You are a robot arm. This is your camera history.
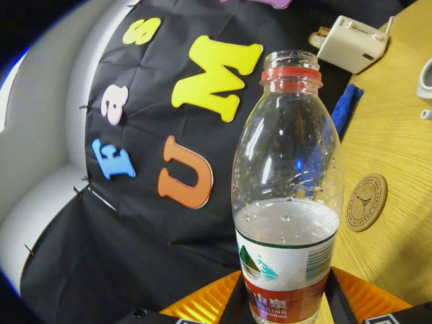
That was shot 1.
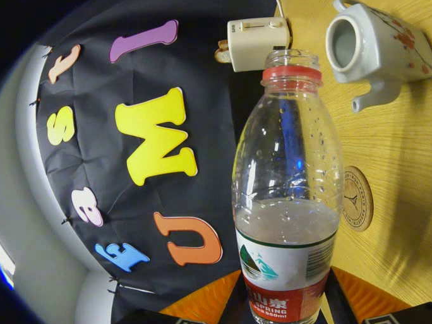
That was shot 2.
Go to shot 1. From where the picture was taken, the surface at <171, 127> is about 32.1 inches away.
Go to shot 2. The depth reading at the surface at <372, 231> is 7.8 inches.
